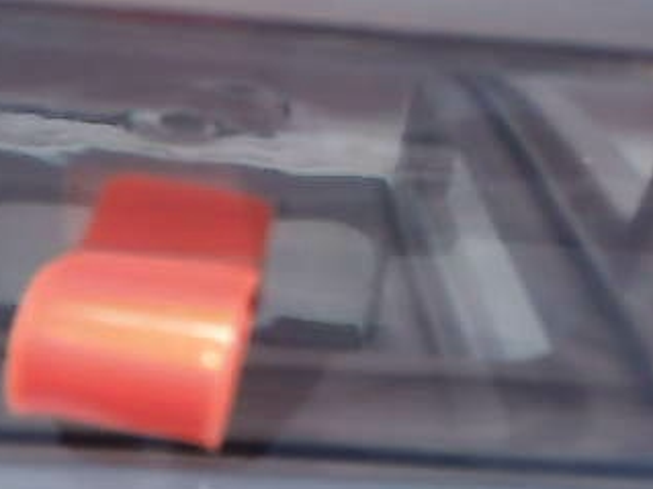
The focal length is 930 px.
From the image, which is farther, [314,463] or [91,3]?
[314,463]

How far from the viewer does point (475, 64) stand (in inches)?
3.14

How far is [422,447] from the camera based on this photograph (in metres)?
0.102

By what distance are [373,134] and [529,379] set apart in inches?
1.27

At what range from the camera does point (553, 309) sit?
0.092 m

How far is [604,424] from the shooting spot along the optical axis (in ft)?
0.337

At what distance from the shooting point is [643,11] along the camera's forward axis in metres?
0.078

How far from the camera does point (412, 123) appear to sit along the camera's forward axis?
0.082 metres

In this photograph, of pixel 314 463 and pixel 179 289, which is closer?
pixel 179 289

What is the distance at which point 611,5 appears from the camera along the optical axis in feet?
0.255

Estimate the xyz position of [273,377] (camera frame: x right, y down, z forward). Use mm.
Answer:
(-5, 14, 95)

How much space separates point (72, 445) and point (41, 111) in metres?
0.036

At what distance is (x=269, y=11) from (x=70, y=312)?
29 millimetres

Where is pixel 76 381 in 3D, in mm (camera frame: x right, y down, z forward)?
(-20, 11, 72)

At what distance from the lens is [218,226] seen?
0.270ft

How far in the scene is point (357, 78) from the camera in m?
0.078

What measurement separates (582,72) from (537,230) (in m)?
0.015

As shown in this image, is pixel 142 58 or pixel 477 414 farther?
pixel 477 414

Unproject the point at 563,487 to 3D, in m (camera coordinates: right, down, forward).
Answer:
(0.027, 0.028, 0.107)

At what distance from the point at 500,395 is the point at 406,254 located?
21mm
